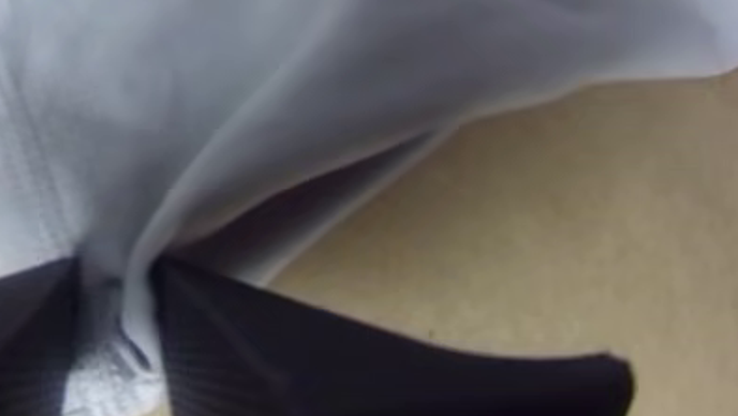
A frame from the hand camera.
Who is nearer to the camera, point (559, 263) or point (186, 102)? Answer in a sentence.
Between point (559, 263) and point (186, 102), the one closer to the camera is point (186, 102).
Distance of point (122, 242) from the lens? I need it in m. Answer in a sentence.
Point (122, 242) lies at roughly 0.112 m from the camera.
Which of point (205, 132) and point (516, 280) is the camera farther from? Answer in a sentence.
Of point (205, 132) and point (516, 280), the one with the larger depth is point (516, 280).
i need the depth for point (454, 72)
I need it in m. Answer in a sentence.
Point (454, 72) has a depth from the camera of 0.143 m.
